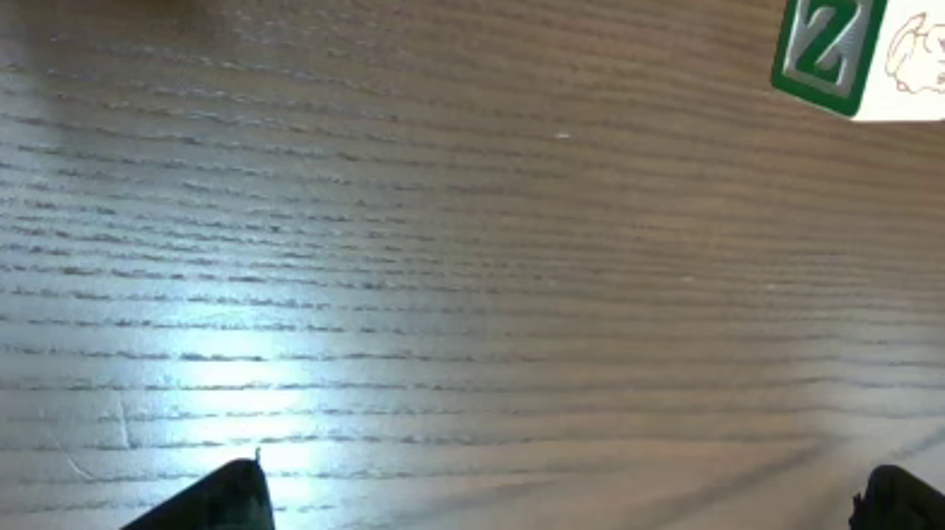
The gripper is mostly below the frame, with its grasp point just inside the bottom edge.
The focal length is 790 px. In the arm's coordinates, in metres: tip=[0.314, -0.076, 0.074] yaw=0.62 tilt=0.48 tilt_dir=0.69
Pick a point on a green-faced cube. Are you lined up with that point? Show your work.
Green-faced cube: pixel (878, 34)
Going straight down, the gripper lands at: (376, 239)
Error right in the image ≈ 0.101 m
Error up in the image ≈ 0.040 m
Image right, in the arm's axes = (cos(yaw), sin(yaw)) = (cos(0.62), sin(0.62)) = (0.814, 0.581)
Image up, in the arm's axes = (-sin(yaw), cos(yaw)) = (-0.581, 0.814)
Move = error right × image right + error up × image up = 0.101 × (0.814, 0.581) + 0.040 × (-0.581, 0.814) = (0.059, 0.091) m
New position = tip + move = (0.314, -0.076) + (0.059, 0.091) = (0.373, 0.015) m
Distance to move = √(0.059² + 0.091²) = 0.108 m
Lined up (within 0.02 m)? 0.108 ≥ 0.02, so no
